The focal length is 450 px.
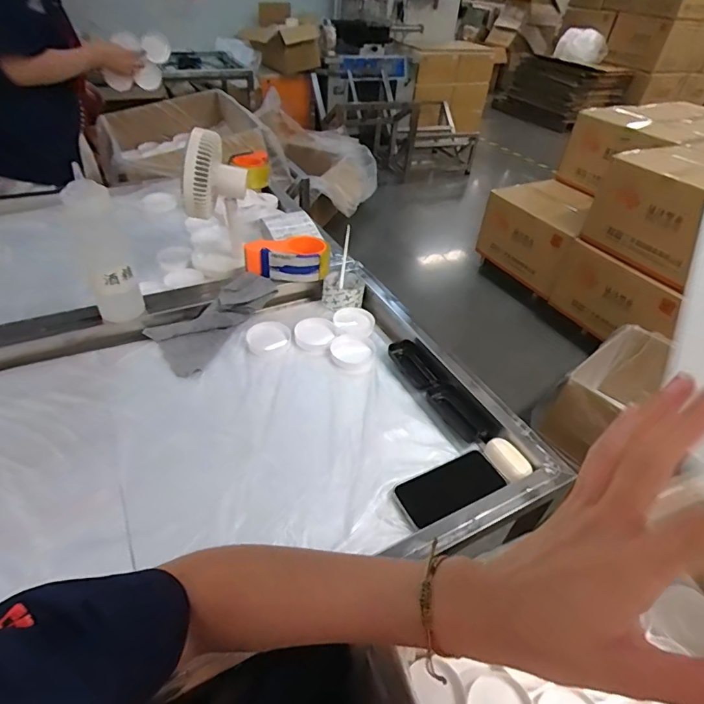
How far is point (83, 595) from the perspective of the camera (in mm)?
273

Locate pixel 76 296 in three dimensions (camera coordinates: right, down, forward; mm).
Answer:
(-467, -94, 766)

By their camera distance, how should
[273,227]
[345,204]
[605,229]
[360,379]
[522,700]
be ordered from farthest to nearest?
[345,204] > [605,229] > [273,227] > [360,379] > [522,700]

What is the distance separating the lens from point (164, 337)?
798 millimetres

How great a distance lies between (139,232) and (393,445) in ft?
2.671

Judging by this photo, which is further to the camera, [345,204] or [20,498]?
[345,204]

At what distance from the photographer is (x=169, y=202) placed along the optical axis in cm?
126.8

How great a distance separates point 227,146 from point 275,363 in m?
0.954

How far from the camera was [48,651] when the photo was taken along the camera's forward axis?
0.791 feet

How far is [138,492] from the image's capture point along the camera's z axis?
585mm

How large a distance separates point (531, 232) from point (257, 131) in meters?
1.336

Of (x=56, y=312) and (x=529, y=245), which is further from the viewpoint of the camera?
(x=529, y=245)

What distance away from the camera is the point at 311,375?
76.7cm

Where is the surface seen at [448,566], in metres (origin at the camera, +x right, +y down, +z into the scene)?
(0.057, 0.127, 0.267)

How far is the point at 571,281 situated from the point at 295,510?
1810 millimetres

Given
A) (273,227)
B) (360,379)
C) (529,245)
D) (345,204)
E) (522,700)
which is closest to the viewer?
(522,700)

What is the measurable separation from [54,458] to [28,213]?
2.814 ft

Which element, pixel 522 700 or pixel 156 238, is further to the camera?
pixel 156 238

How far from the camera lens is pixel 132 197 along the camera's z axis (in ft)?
4.016

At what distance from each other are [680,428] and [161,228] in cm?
116.0

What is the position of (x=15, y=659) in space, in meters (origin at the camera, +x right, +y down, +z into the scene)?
(-0.175, 0.160, 0.234)

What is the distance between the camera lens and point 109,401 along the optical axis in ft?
2.227

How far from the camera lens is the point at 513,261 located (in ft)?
7.461
